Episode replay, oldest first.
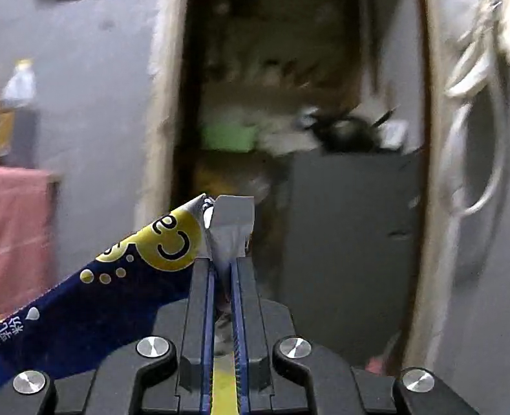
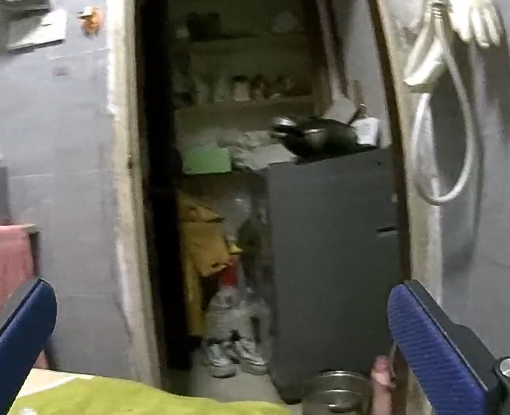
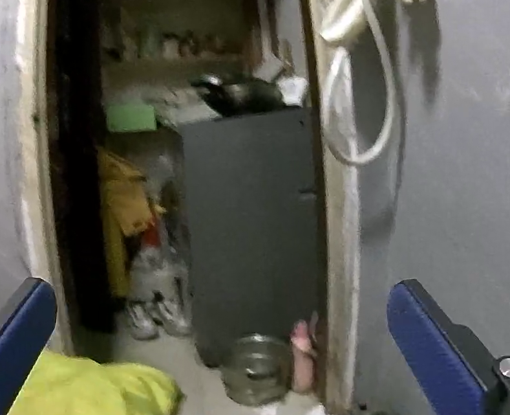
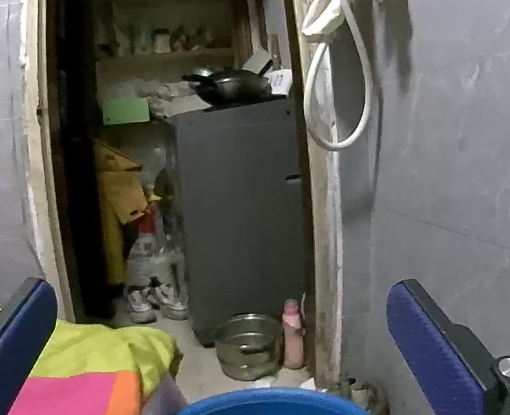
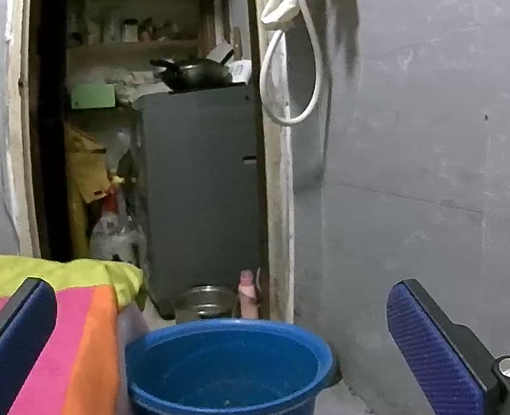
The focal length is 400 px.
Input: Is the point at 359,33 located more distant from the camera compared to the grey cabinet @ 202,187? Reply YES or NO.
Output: NO
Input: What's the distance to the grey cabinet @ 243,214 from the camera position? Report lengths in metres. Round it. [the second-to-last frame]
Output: About 1.34 meters from the camera.
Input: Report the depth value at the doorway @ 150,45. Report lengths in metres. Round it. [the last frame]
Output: About 2.11 meters.
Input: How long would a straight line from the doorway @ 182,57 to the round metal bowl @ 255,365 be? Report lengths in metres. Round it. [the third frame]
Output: About 1.61 meters.
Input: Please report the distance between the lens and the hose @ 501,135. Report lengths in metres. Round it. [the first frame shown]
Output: Looks like 0.76 meters.
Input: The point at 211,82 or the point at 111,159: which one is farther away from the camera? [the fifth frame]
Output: That would be the point at 111,159.
